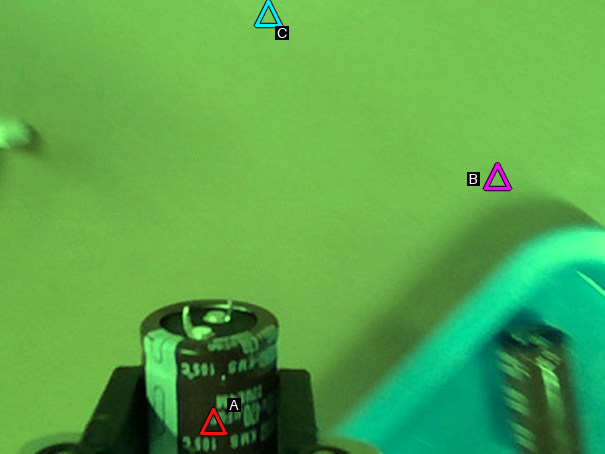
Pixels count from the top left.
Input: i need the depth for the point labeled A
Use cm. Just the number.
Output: 14.5
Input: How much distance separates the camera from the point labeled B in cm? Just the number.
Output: 30.8
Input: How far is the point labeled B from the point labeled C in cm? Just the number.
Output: 12.5
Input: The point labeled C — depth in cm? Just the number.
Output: 30.2
